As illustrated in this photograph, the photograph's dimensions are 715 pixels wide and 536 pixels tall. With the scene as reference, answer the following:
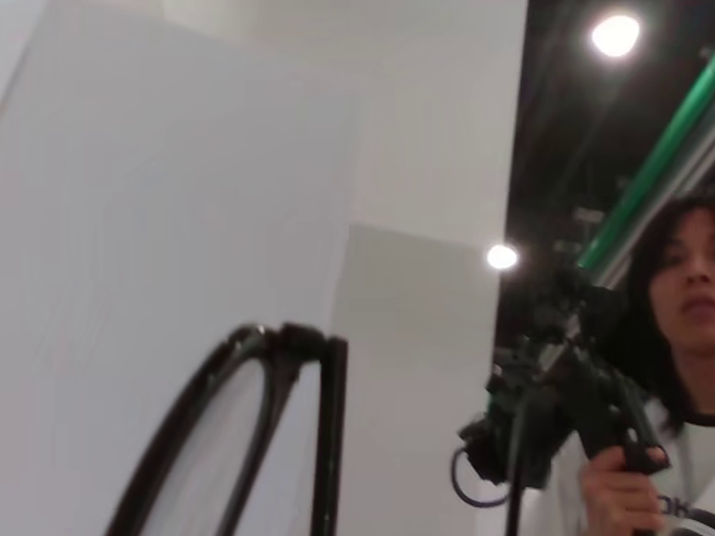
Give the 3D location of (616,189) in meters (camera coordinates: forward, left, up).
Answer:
(4.025, -1.191, 0.363)

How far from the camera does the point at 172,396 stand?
2.742 feet

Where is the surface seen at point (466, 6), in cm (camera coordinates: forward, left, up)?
(224.2, -27.8, 67.0)

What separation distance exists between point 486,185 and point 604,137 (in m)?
1.919

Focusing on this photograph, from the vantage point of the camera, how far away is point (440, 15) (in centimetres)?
222.1

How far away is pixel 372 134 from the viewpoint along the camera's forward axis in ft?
6.712

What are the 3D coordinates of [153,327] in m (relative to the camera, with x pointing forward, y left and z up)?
(0.861, 0.198, -0.058)

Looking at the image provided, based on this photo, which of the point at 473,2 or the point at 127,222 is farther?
the point at 473,2

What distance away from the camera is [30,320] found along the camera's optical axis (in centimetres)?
84.5

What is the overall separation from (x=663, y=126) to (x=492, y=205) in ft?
6.383

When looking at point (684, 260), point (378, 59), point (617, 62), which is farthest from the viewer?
point (617, 62)

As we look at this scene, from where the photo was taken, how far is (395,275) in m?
1.898

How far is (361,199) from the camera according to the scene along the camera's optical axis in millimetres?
1970

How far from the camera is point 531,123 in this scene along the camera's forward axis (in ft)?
12.387

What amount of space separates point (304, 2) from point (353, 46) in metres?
0.176

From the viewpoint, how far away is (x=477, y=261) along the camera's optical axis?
1.932 metres

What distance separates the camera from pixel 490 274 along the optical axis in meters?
1.921

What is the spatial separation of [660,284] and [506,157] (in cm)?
99.5

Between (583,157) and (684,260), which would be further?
(583,157)

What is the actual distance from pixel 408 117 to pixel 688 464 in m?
1.242

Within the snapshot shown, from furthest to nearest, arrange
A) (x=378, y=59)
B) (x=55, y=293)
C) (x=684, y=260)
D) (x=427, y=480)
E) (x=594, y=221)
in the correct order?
(x=594, y=221), (x=378, y=59), (x=427, y=480), (x=684, y=260), (x=55, y=293)

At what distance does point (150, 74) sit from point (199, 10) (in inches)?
30.80
